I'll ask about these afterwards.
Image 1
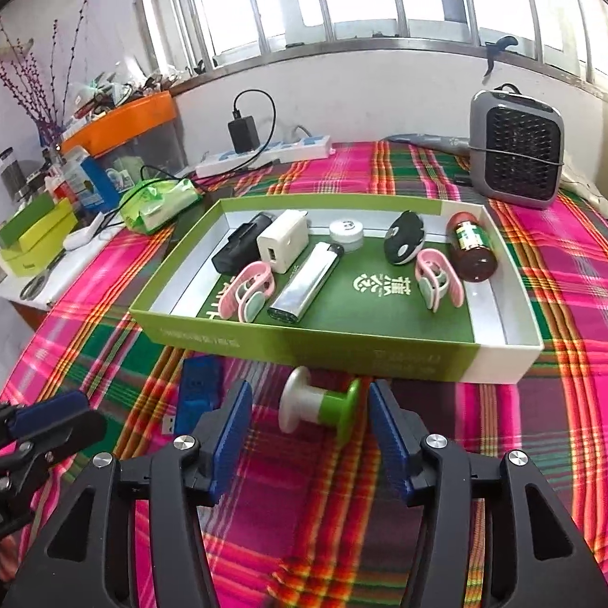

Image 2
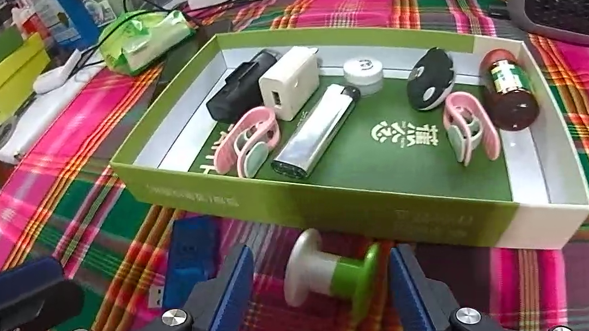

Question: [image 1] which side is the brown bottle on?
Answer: right

